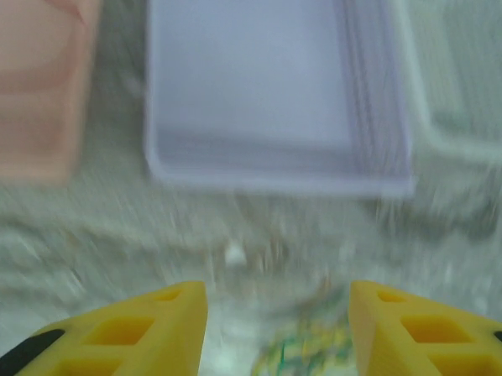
### Is the perforated lilac plastic basket near column 274, row 95 inside 40 cm of the manipulator's finger tips? (Y/N)
Y

